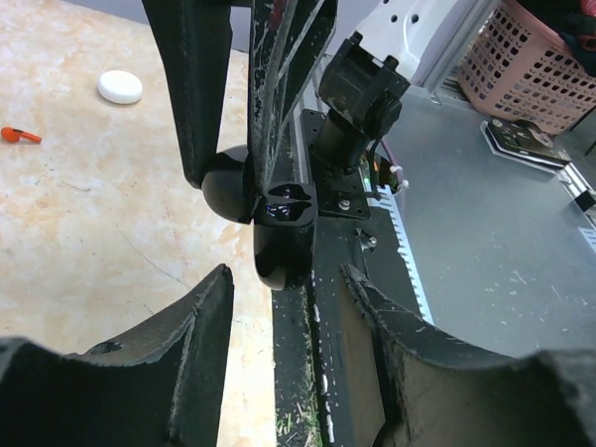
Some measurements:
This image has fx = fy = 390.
how far in front of the tool tip is the round white disc, along the approach
Roughly is fine. 13 inches
how far in front of the tool tip is the tiny orange-red earbud, along the approach
Roughly is fine. 9 inches
How far do the fingertips need to slide left or right to match up with the tiny orange-red earbud? Roughly is fine. Left: 10 inches
